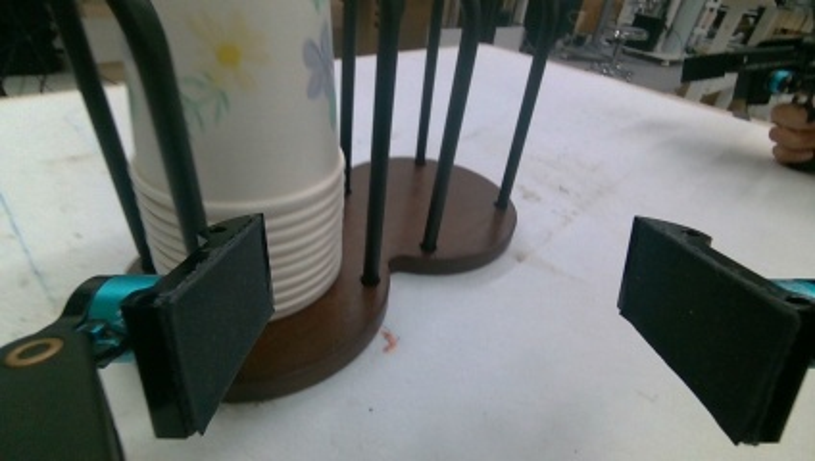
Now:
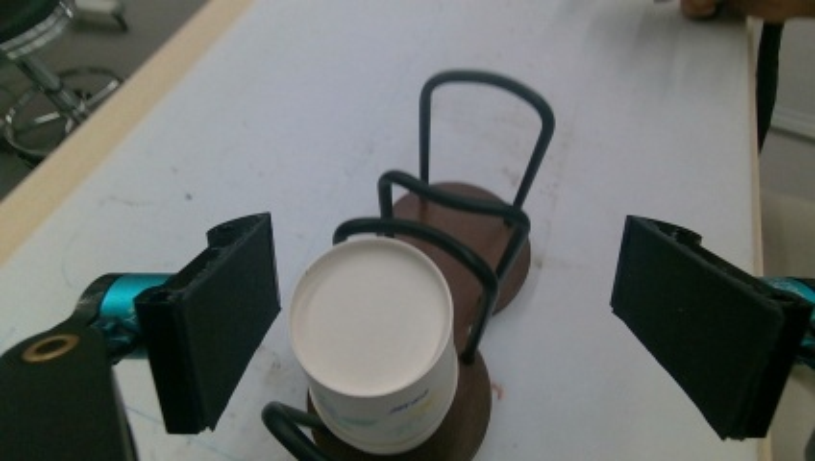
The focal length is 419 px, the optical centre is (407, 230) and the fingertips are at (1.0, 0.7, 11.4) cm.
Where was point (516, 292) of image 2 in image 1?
[474, 267]
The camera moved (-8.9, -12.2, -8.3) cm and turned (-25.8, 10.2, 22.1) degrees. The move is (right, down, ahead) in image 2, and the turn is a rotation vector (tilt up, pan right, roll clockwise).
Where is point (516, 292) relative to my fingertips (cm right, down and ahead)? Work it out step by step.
Match in image 1: (474, 267)
Lens distortion: small
With the camera's turn undone = (474, 267) rotated by (25.8, -10.2, -22.1) degrees = (373, 61)
Disparity in y = 61 - 292 = -231 px
Pixels from centre = 61 - 230 = -169 px
Depth = (focal length * move down - pixels from centre * move ahead) / disparity = (419 * (-12.2) - (-169) * (-8.3)) / (-231) = (-5111.8 - 1402.7) / (-231) = -6514.5 / (-231) = 28.2 cm
Right of the camera = (x - centre x) * depth / focal length = (516 - 407) * 28.2 / 419 = 7.3 cm
Down from the camera = (y - centre y) * depth / focal length = (292 - 230) * 28.2 / 419 = 4.2 cm
From the fingertips = (right, down, depth) - fingertips = (7.3, 4.2, 28.2) - (1.0, 0.7, 11.4) = (6.3, 3.5, 16.8) cm
Is that point where the fingertips would close? no
